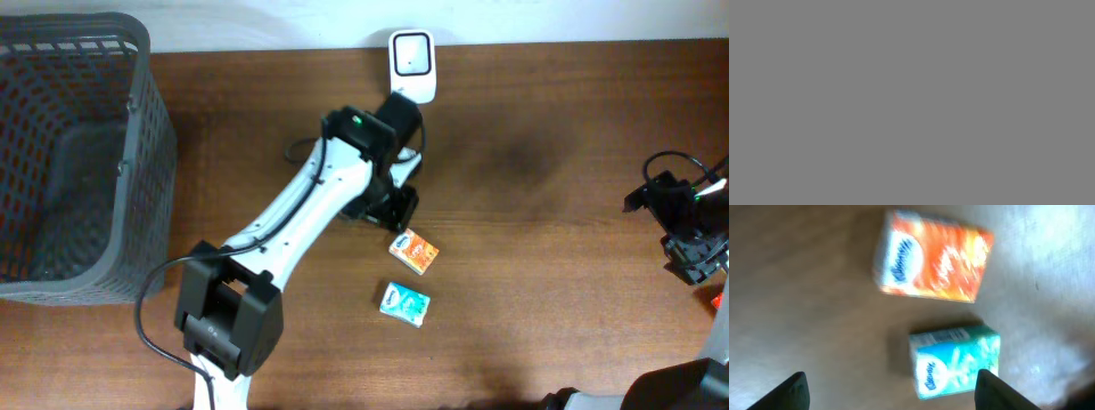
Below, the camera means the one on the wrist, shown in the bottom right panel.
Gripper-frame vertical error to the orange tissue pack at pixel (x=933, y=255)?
Looks like 1.2 cm up.
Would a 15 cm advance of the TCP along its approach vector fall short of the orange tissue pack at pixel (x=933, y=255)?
nope
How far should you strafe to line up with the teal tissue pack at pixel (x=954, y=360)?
Close to 5.0 cm to the right.
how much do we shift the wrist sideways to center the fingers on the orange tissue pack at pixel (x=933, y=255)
Approximately 2.7 cm to the right.
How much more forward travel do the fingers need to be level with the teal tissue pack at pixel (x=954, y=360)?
Approx. 10.4 cm.
